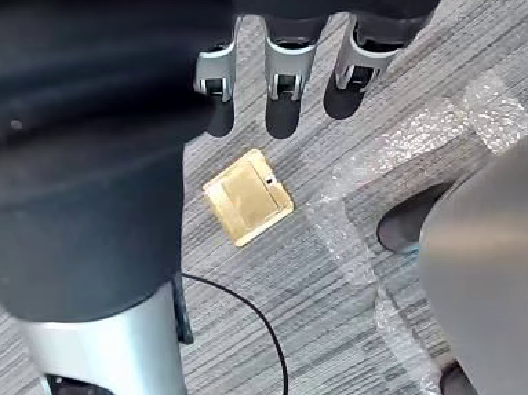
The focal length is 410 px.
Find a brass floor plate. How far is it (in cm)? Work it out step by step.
Pixel: (248, 196)
Endpoints: (227, 168), (267, 228)
Apparent span = √((267 − 227)² + (228 − 168)²) = 72 px
True span ≈ 11.4 cm
Depth = focal length × true span ÷ apparent span = 410 × 11.4 ÷ 72 = 64.9 cm
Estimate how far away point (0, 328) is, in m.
0.86
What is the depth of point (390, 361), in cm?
60.2
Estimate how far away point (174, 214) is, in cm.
6.8
